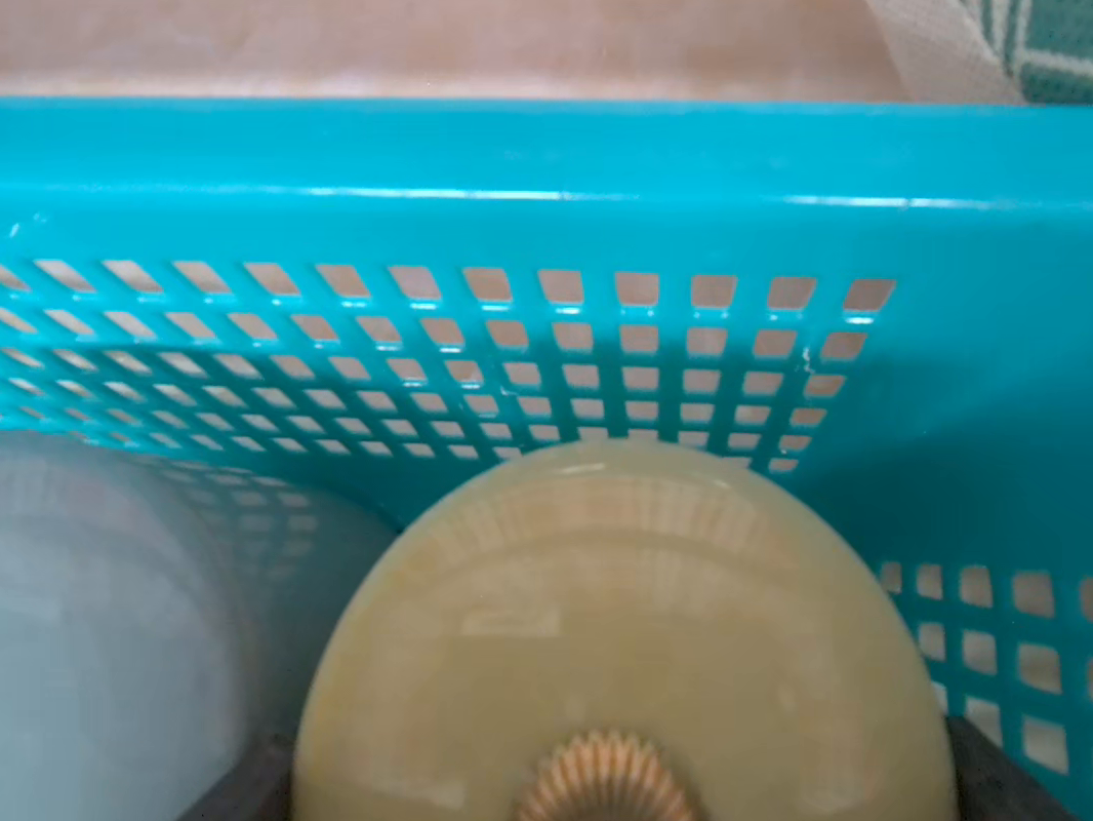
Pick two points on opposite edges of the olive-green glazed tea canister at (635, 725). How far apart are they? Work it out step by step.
True size: about 7.5 cm
Opposite edges: (301, 725), (945, 725)
Apparent size = 945 - 301 = 644 px
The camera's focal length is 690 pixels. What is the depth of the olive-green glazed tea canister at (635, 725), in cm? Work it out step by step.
Depth = focal length * true size / apparent size = 690 * 7.5 / 644 = 8.0 cm
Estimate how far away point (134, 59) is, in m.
0.22
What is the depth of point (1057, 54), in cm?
9.9
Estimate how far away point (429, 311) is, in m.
0.11
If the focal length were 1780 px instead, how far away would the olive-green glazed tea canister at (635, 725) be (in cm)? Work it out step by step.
Depth = focal length * true size / apparent size = 1780 * 7.5 / 644 = 20.7 cm
